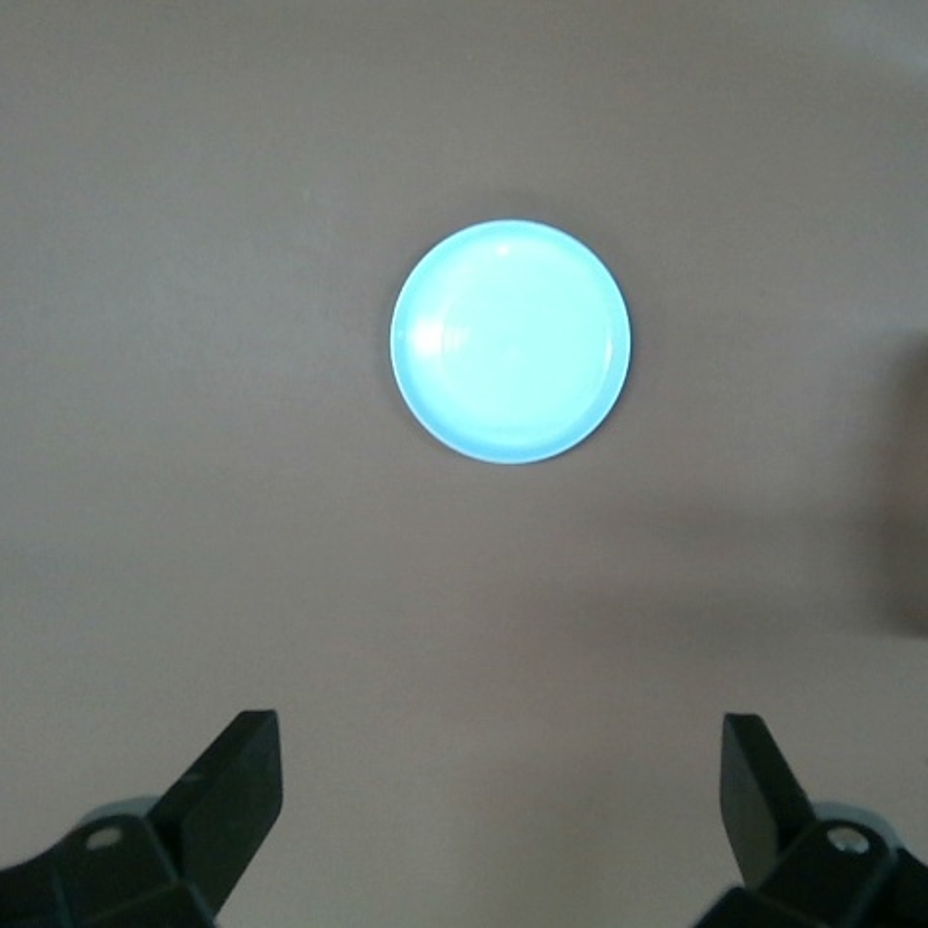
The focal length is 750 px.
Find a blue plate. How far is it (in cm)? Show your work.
Location: (509, 327)
Edge pixels: (510, 221), (510, 463)
Apparent size = 463 - 221 = 242 px
Real size ≈ 18.7 cm
Distance = focal length · real size / apparent size = 750 · 18.7 / 242 = 58.0 cm
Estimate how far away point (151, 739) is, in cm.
62.1
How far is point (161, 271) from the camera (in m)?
0.585
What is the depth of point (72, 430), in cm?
59.4
